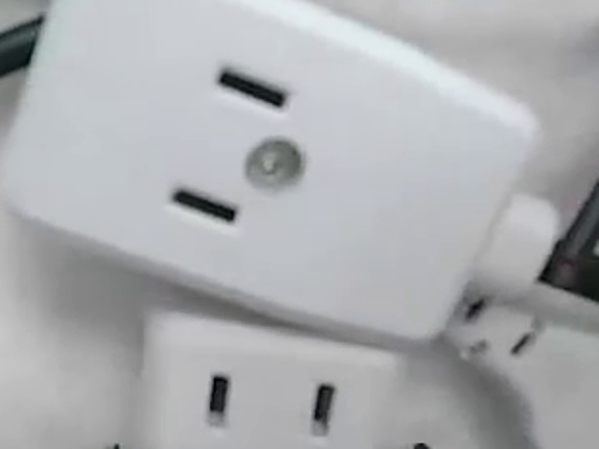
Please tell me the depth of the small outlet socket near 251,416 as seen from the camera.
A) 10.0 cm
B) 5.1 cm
A) 10.0 cm

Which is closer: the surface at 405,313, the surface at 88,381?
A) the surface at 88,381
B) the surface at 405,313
B) the surface at 405,313

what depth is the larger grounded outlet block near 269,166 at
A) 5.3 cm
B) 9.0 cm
B) 9.0 cm

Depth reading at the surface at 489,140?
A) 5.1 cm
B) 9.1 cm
B) 9.1 cm

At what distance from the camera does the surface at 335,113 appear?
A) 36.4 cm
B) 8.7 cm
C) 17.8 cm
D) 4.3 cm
B) 8.7 cm

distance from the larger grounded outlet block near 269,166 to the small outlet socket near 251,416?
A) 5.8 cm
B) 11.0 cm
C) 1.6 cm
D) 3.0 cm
D) 3.0 cm

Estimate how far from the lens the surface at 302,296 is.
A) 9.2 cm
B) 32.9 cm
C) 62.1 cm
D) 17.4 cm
A) 9.2 cm

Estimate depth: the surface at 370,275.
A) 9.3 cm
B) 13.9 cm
A) 9.3 cm

